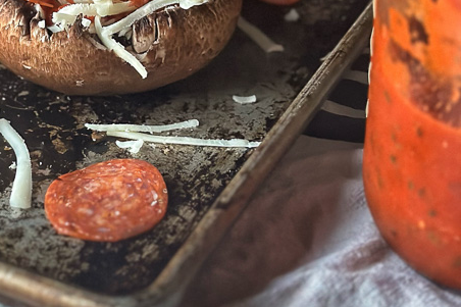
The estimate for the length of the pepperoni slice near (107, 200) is 3.9 cm.
